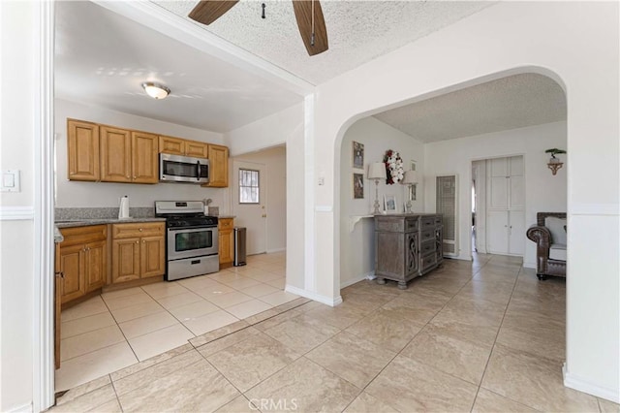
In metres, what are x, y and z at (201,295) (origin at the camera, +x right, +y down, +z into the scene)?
(-1.39, 1.14, 3.29)

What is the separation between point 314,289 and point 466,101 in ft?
10.6

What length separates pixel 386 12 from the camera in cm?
194

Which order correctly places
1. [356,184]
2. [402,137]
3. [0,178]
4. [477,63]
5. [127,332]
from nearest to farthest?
[0,178]
[477,63]
[127,332]
[356,184]
[402,137]

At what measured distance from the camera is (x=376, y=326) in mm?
2451

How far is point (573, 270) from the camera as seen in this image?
5.22 ft

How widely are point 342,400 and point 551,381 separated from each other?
1401 mm

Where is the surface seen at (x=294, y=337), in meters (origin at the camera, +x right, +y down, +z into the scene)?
(-0.13, 1.16, 2.24)

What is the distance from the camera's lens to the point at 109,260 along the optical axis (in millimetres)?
3416

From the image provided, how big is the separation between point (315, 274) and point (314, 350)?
3.77 feet

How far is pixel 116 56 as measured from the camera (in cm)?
243

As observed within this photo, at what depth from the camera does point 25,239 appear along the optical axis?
1.44 meters

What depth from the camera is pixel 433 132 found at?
495 centimetres

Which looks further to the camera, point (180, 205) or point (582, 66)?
point (180, 205)

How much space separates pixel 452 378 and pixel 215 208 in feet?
15.0

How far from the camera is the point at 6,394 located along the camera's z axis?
1.38 metres

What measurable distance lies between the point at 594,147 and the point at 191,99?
3.97 meters

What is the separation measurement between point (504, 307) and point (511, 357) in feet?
3.70

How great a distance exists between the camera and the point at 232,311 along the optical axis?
2.78 metres

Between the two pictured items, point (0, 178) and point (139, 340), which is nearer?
point (0, 178)

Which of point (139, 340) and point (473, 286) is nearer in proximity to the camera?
point (139, 340)

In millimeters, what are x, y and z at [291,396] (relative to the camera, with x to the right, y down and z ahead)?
(-116, 1159, 1559)

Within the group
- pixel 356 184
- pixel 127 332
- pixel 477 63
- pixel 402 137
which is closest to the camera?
pixel 477 63
